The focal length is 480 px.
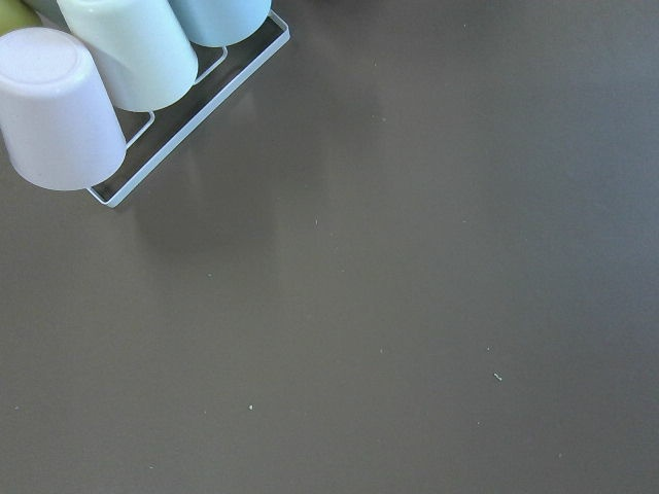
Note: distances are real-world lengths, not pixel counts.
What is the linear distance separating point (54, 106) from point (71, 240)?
172 millimetres

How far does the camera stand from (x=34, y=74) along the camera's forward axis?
0.892 ft

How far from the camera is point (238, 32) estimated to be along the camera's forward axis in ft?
1.13

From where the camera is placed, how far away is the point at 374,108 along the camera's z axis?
43.2cm

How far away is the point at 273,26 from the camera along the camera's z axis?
0.44 meters

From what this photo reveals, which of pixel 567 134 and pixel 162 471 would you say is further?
pixel 567 134

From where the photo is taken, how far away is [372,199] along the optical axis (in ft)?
1.38

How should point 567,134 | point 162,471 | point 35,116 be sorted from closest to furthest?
point 35,116 → point 162,471 → point 567,134

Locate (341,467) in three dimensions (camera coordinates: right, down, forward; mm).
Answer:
(10, 180, 393)

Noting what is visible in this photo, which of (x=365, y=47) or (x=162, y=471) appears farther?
(x=365, y=47)

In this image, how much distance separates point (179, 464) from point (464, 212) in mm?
322

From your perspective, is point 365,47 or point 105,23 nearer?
point 105,23

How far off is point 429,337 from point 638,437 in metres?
0.19

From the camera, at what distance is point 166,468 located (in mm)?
395

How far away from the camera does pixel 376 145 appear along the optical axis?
42.7 centimetres

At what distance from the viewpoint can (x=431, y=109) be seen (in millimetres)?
431

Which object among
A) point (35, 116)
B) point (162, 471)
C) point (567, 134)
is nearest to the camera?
point (35, 116)

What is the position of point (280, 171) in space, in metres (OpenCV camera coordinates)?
(-0.044, -0.069, 0.425)

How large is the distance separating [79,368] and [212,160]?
212mm

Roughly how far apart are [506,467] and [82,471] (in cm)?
35.0

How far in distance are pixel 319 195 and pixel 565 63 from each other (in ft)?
0.84

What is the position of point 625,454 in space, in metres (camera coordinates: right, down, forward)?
(0.244, 0.169, 0.391)

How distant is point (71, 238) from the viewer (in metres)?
0.42
